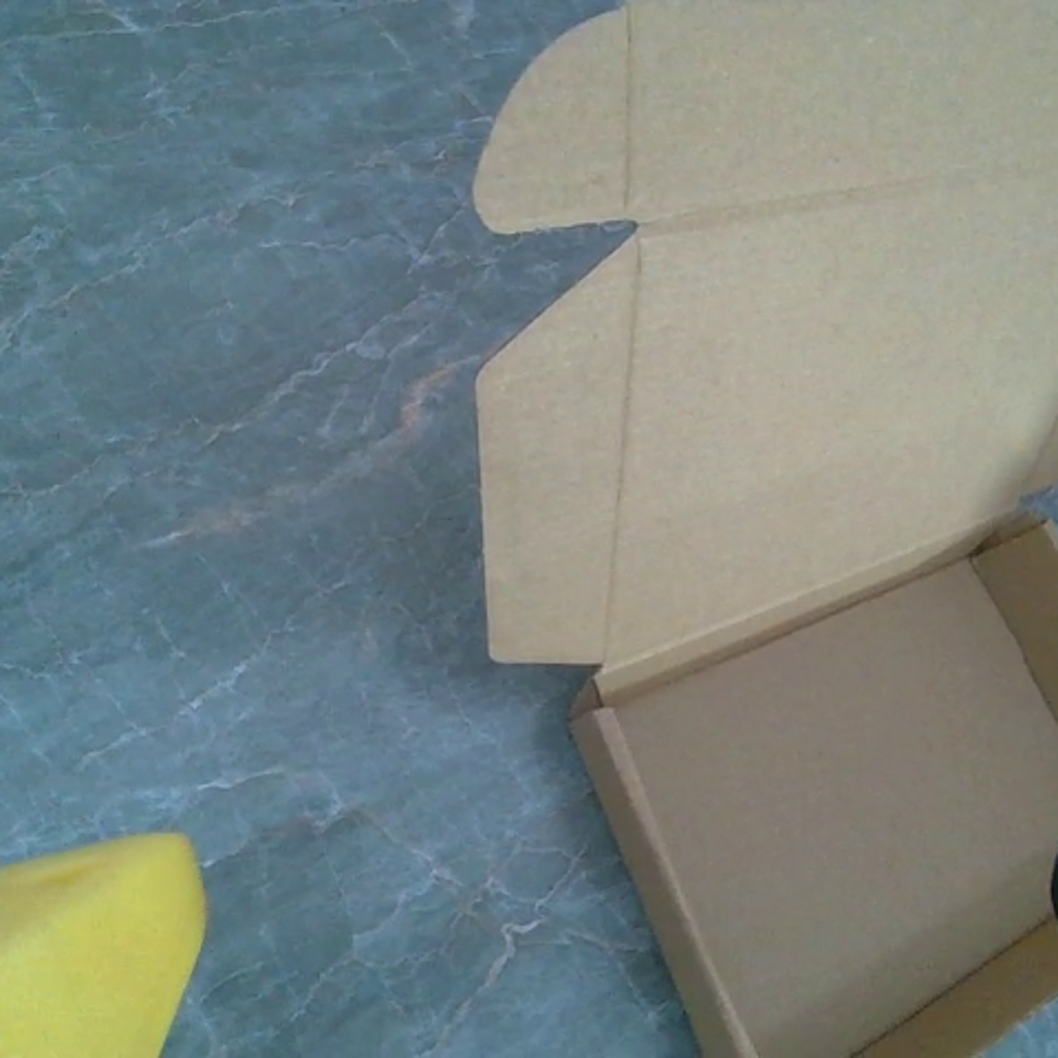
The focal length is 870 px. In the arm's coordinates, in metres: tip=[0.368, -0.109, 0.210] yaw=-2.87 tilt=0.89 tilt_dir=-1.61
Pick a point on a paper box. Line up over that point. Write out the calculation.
Paper box: pixel (915, 285)
Going straight down, the gripper lands at: (407, 866)
Offset right in the picture ≈ 0.105 m
Offset up in the picture ≈ 0.142 m
Picture right, in the arm's axes = (cos(yaw), sin(yaw)) = (cos(-2.87), sin(-2.87)) = (-0.963, -0.268)
Picture up, in the arm's axes = (-sin(yaw), cos(yaw)) = (0.268, -0.963)
Move = offset right × picture right + offset up × picture up = 0.105 × (-0.963, -0.268) + 0.142 × (0.268, -0.963) = (-0.063, -0.165) m
Goal = tip + move = (0.368, -0.109) + (-0.063, -0.165) = (0.305, -0.274) m
Distance to move = √((-0.063)² + (-0.165)²) = 0.177 m
Lined up before moving (within 0.02 m)? 0.177 ≥ 0.02, so no
